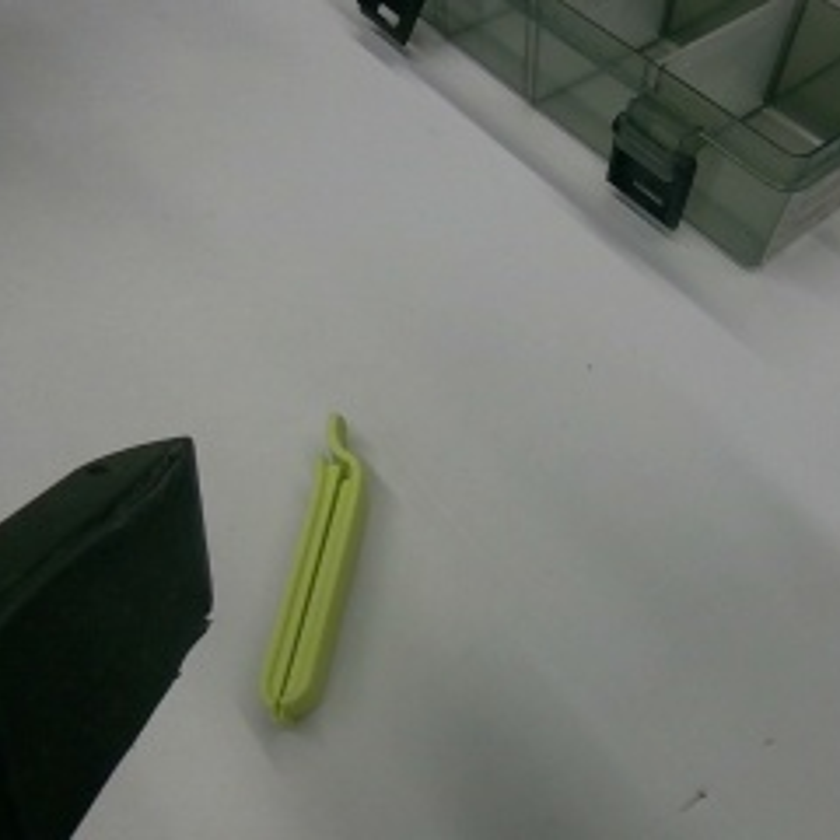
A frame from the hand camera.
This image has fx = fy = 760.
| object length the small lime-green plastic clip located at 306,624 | 5.9 centimetres |
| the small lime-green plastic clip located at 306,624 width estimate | 1.2 centimetres |
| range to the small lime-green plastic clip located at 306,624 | 15.6 centimetres |
